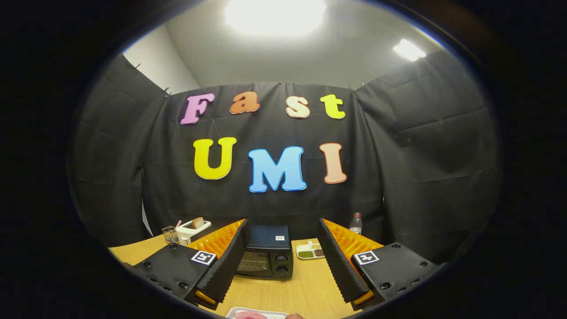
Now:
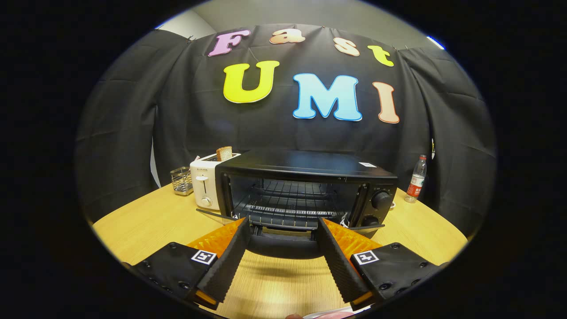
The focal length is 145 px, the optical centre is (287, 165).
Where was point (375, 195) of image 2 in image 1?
[275, 257]
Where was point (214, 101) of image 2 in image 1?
[188, 174]
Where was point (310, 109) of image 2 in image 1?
[262, 184]
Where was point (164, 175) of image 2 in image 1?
[155, 228]
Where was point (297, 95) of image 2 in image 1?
[251, 171]
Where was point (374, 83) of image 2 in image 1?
[320, 146]
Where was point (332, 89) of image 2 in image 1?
[279, 164]
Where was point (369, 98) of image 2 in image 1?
[315, 163]
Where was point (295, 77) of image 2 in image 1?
[249, 154]
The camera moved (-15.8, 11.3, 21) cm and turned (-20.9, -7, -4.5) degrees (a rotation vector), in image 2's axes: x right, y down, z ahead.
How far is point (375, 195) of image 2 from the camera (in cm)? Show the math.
Match in image 1: (275, 257)
Lens distortion: too large to triangulate
Depth by eye ≈ 21.4 cm
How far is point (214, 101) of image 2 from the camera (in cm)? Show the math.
Match in image 1: (188, 174)
Lens distortion: too large to triangulate
Depth by eye ≈ 63.3 cm
